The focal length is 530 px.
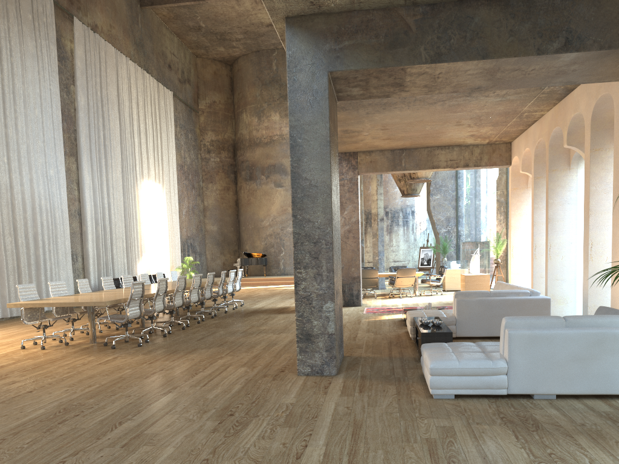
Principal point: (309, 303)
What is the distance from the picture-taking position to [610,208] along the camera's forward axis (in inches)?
315

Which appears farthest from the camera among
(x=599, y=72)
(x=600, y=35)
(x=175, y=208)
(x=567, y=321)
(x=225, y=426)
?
(x=175, y=208)

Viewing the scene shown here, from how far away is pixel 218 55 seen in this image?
26959 millimetres

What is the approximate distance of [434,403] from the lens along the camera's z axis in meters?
4.68

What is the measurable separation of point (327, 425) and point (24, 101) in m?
13.4

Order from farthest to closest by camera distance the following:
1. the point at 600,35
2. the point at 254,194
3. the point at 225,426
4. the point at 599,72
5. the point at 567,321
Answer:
the point at 254,194 → the point at 599,72 → the point at 600,35 → the point at 567,321 → the point at 225,426

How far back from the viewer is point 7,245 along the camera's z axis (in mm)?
12840

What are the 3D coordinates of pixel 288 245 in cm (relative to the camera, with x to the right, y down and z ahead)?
(-107, -298, 2716)

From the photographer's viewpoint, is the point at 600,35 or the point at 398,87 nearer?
the point at 600,35

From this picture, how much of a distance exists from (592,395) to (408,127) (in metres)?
7.46

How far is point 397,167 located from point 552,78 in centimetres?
704

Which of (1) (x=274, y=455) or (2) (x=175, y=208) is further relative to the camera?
(2) (x=175, y=208)

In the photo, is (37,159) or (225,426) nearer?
(225,426)

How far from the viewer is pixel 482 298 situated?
311 inches

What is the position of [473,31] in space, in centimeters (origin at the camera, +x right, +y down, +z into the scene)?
(166, -276, 538)

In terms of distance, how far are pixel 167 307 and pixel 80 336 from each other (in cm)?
163

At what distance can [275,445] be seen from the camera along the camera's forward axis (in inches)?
149

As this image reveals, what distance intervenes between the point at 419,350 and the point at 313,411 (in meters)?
2.52

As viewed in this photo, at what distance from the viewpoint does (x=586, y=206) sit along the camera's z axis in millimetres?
8159

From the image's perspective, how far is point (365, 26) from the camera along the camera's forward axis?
5.51 m

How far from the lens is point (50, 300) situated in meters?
8.36

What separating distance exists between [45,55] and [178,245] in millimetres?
10226

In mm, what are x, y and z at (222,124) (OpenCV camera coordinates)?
(-4602, -9471, 27991)
